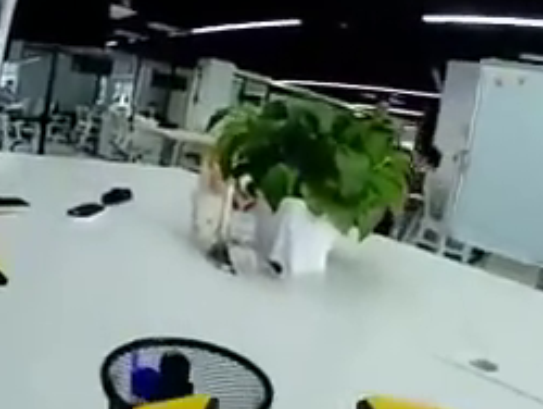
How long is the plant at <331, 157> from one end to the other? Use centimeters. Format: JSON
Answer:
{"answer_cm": 35.7}
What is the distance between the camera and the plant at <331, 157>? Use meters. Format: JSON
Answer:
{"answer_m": 0.715}
